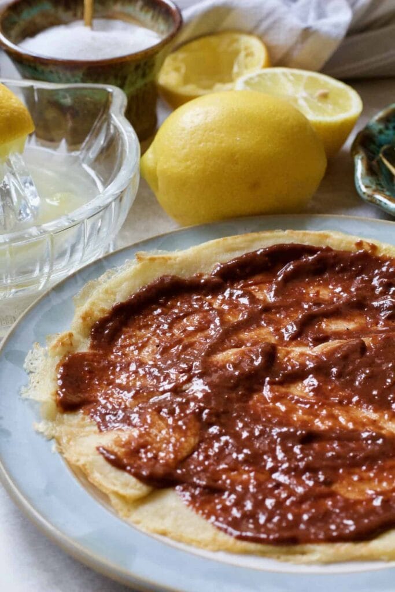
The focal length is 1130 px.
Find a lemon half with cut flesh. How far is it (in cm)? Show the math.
Location: (312, 100)
Edge pixels: (247, 74), (354, 123)
Apparent span = sqrt((354 - 247)^2 + (123 - 74)^2) = 118 px
True span: about 6.2 cm
Distance from the camera = focal length * true span / apparent span = 1130 * 6.2 / 118 = 59.4 cm
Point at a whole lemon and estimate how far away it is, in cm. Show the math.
Location: (233, 158)
Edge pixels: (141, 169), (322, 149)
Apparent span = sqrt((322 - 141)^2 + (169 - 149)^2) = 182 px
True span: about 8.3 cm
Distance from the camera = focal length * true span / apparent span = 1130 * 8.3 / 182 = 51.5 cm
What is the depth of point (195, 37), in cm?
65.8
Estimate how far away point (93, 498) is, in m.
0.41
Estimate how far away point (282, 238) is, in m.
0.50
